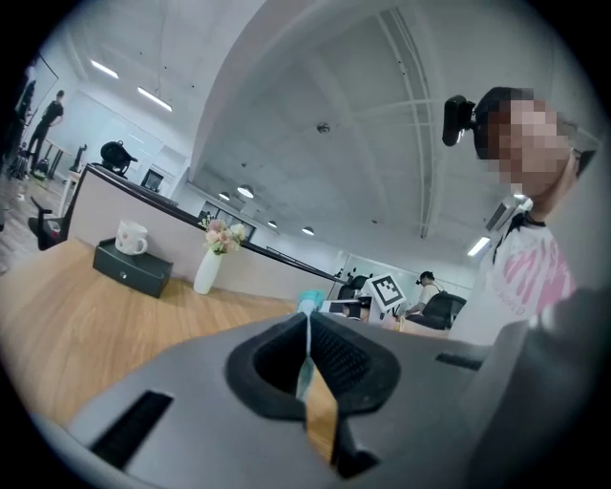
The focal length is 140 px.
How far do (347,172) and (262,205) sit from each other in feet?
13.351

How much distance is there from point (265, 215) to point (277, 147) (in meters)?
3.231

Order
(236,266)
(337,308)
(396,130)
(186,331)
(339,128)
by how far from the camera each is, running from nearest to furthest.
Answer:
(337,308) < (186,331) < (236,266) < (396,130) < (339,128)

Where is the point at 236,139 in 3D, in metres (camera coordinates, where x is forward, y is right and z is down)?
(3.024, -1.785, -2.680)

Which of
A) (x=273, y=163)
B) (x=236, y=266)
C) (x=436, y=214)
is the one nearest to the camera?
(x=236, y=266)

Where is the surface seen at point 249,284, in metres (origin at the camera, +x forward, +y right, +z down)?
(0.726, -0.299, 0.215)

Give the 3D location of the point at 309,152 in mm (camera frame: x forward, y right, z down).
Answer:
(2896, 91, -2045)

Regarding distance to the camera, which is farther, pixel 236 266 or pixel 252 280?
pixel 252 280

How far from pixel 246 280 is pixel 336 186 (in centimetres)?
361.8

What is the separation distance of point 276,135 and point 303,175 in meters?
1.285

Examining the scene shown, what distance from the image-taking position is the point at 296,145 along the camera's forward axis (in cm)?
281.5

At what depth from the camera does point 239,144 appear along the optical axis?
3190 mm

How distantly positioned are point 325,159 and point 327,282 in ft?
9.146

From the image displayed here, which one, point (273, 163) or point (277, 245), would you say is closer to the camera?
point (273, 163)

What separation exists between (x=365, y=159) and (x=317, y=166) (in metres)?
1.167

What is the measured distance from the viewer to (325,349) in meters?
0.084

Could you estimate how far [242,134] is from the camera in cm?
281.4

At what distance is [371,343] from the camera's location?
62 millimetres

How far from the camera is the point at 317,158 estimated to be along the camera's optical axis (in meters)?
2.988

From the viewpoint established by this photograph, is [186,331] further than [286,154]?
No

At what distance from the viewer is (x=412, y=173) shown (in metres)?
2.257

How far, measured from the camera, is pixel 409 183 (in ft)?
8.325

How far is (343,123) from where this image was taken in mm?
2002
